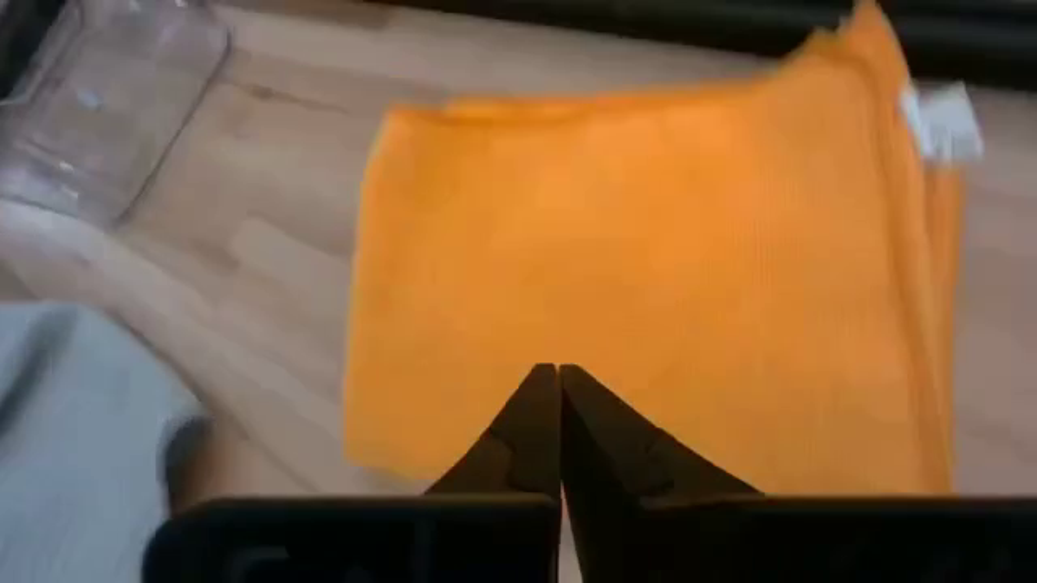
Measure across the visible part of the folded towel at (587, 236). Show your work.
Actual size ≈ 20.4 cm
Edge pixels: (360, 227), (959, 252)
Size in the image = √((959 - 360)² + (252 - 227)²) = 600 px
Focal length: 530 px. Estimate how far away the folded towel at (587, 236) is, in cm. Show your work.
Distance from the camera = focal length · actual size / size in the image = 530 · 20.4 / 600 = 18.0 cm
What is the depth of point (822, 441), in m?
0.145
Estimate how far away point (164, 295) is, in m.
0.289
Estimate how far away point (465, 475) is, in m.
0.062
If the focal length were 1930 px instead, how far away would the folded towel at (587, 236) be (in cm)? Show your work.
Distance from the camera = focal length · actual size / size in the image = 1930 · 20.4 / 600 = 65.6 cm
